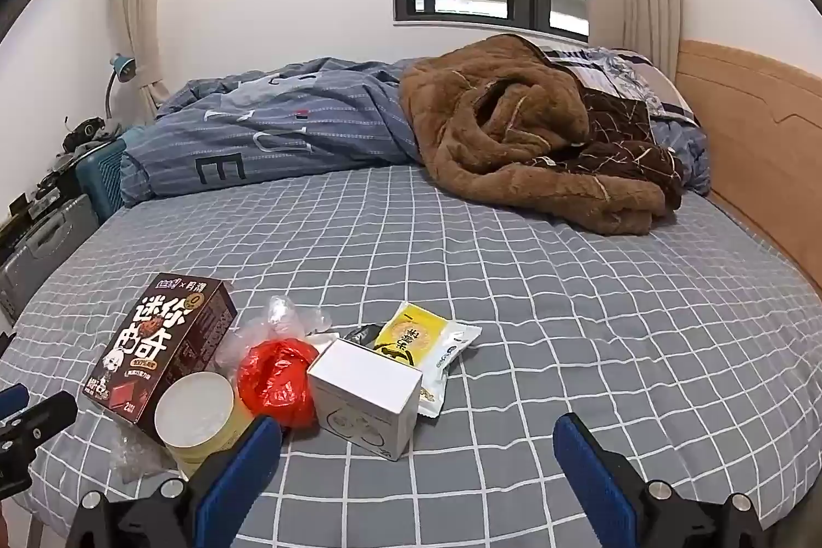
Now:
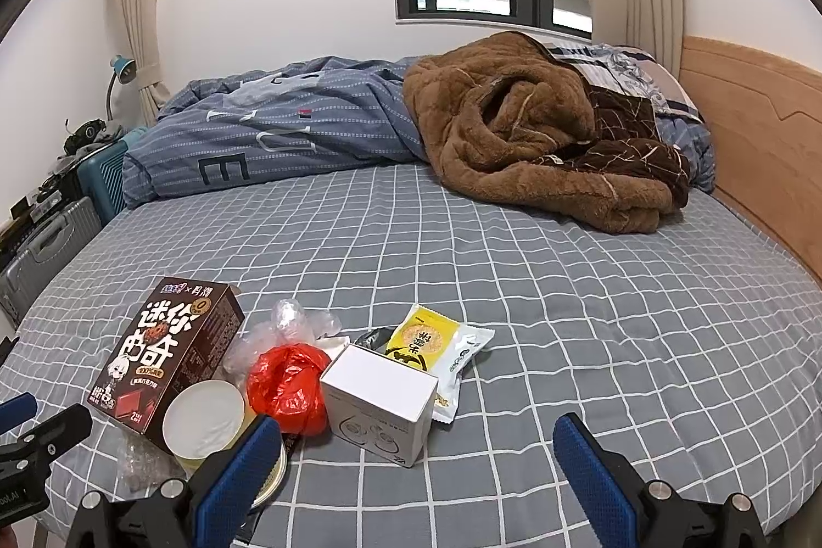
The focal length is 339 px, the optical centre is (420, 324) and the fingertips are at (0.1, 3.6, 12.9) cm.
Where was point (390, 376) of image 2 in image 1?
[378, 371]
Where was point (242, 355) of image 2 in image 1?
[234, 349]
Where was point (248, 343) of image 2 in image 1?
[240, 338]
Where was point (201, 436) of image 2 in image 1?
[192, 427]
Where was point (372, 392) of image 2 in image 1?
[358, 386]
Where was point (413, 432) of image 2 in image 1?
[397, 425]
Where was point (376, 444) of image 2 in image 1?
[362, 437]
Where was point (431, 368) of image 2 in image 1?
[419, 363]
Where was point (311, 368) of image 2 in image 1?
[300, 362]
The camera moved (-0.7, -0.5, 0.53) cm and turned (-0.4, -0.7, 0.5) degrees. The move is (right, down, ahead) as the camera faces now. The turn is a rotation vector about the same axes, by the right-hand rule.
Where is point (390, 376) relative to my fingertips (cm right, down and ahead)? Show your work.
Same point in image 1: (378, 371)
Lens distortion: small
Without the rotation = (378, 371) rotated by (0.4, 0.7, -0.5) degrees = (383, 369)
Shift in x = 383 - 390 = -7 px, too small to triangulate
Depth by eye ≈ 22.2 cm
Right of the camera = (x - centre x) · depth / focal length = (390 - 420) · 22.2 / 339 = -2.0 cm
Down from the camera = (y - centre y) · depth / focal length = (376 - 324) · 22.2 / 339 = 3.4 cm
From the fingertips = (right, down, depth) - fingertips = (-2.0, 3.4, 22.2) - (0.1, 3.6, 12.9) = (-2.1, -0.2, 9.3) cm
Would the fingertips close on that exact spot? no
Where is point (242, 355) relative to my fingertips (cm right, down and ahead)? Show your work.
Same point in image 1: (234, 349)
Lens distortion: too large to triangulate
Depth by eye ≈ 26.9 cm
Right of the camera ≈ -15.8 cm
Down from the camera ≈ 2.7 cm
From the fingertips = (right, down, depth) - fingertips = (-15.8, 2.7, 26.9) - (0.1, 3.6, 12.9) = (-15.9, -0.9, 14.0) cm
Would the fingertips close on that exact spot? no
